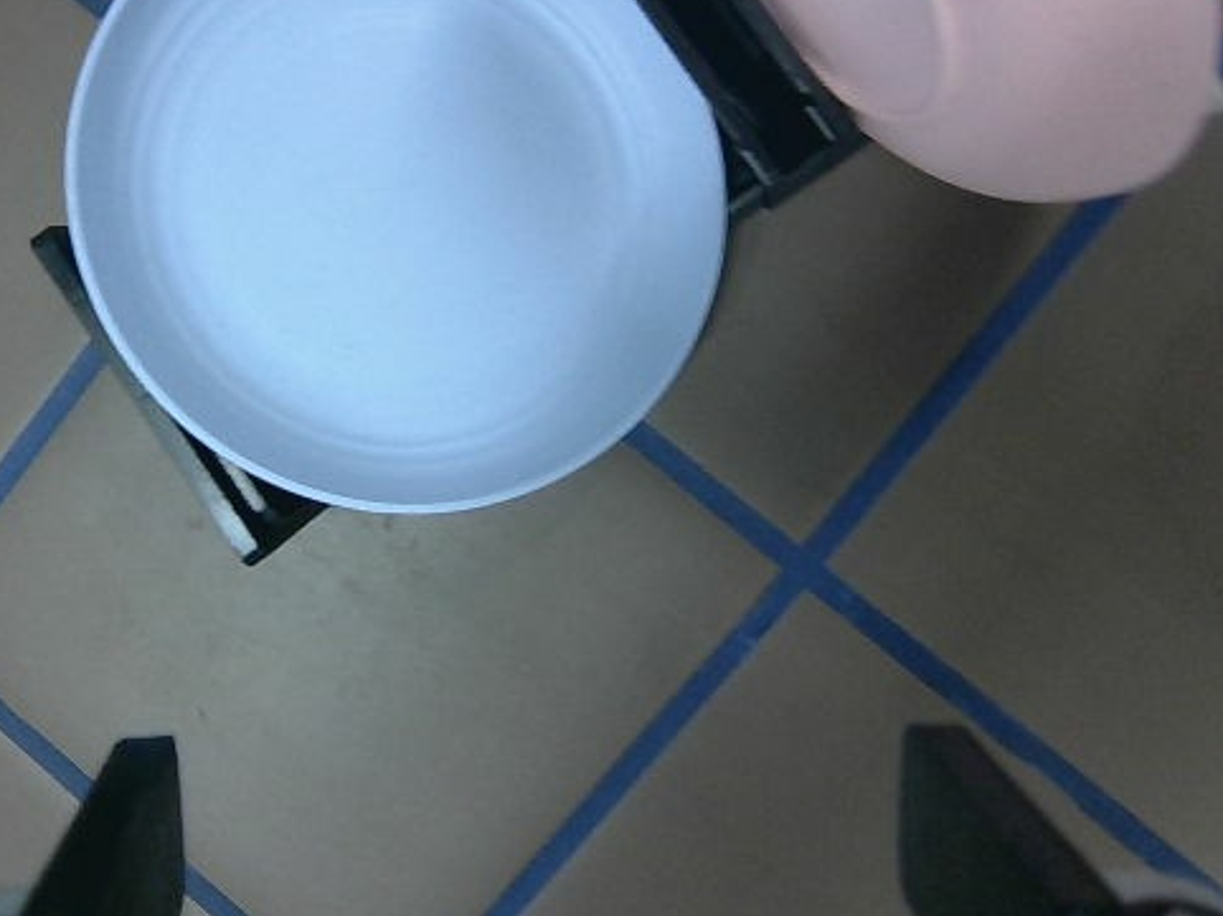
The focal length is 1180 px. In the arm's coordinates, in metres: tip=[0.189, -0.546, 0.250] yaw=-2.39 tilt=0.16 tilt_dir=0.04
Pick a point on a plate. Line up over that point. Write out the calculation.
Plate: at (397, 196)
Spot straight below the gripper: (570, 488)
Gap right in the picture ≈ -0.054 m
Gap up in the picture ≈ 0.101 m
Picture right, in the arm's axes = (cos(yaw), sin(yaw)) = (cos(-2.39), sin(-2.39)) = (-0.731, -0.683)
Picture up, in the arm's axes = (-sin(yaw), cos(yaw)) = (0.683, -0.731)
Move = gap right × picture right + gap up × picture up = -0.054 × (-0.731, -0.683) + 0.101 × (0.683, -0.731) = (0.108, -0.037) m
Target = tip + move = (0.189, -0.546) + (0.108, -0.037) = (0.297, -0.583) m
Length of the move = √(0.108² + (-0.037)²) = 0.114 m
Lined up before the move (within 0.02 m)? 0.114 ≥ 0.02, so no
